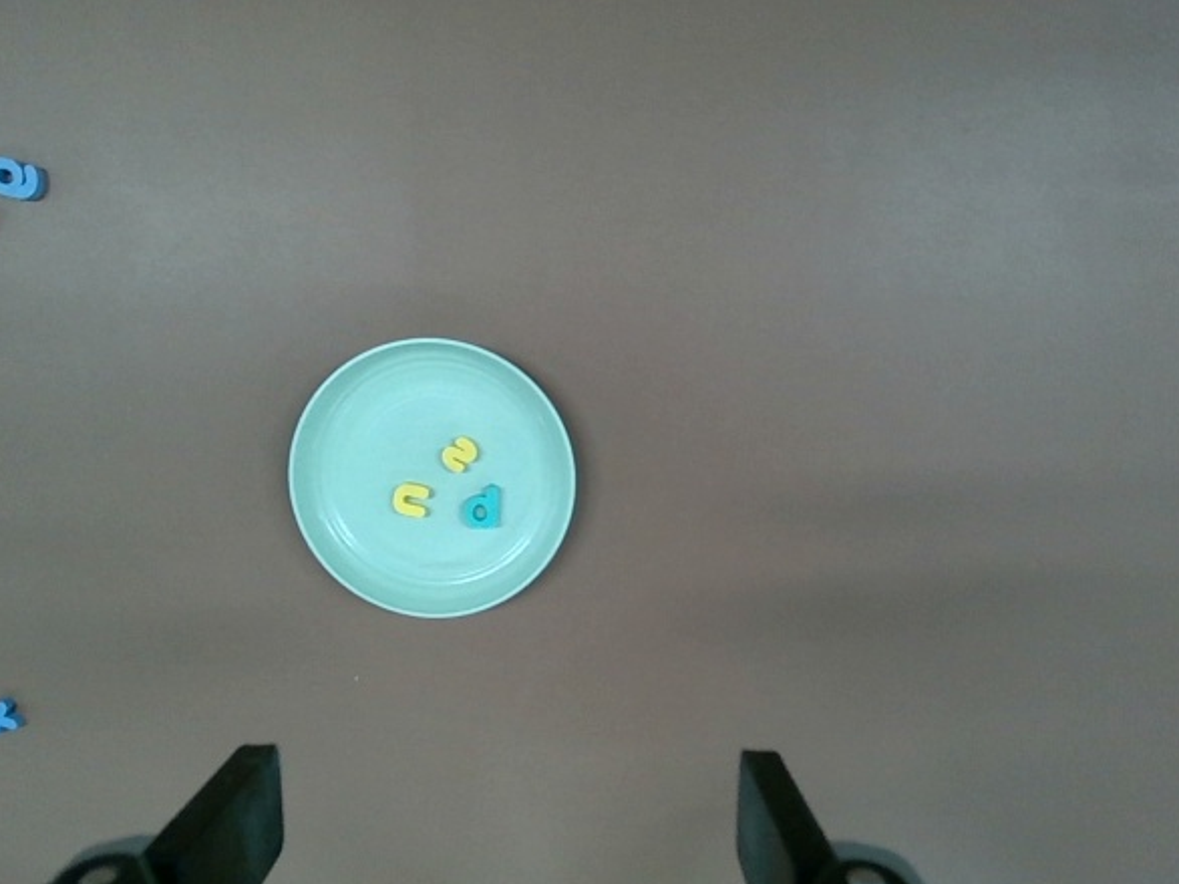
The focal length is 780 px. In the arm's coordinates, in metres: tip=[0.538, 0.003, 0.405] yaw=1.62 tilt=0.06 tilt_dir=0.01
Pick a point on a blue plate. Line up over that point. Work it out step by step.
Blue plate: pixel (435, 415)
Going straight down, the gripper lands at: (548, 470)
Error right in the image ≈ -0.080 m
Error up in the image ≈ 0.040 m
Image right, in the arm's axes = (cos(yaw), sin(yaw)) = (cos(1.62), sin(1.62)) = (-0.049, 0.999)
Image up, in the arm's axes = (-sin(yaw), cos(yaw)) = (-0.999, -0.049)
Move = error right * image right + error up * image up = -0.080 * (-0.049, 0.999) + 0.040 * (-0.999, -0.049) = (-0.036, -0.082) m
Goal = tip + move = (0.538, 0.003) + (-0.036, -0.082) = (0.502, -0.079) m
Distance to move = sqrt((-0.036)^2 + (-0.082)^2) = 0.090 m
Already lined up (within 0.02 m)? 0.090 >= 0.02, so no
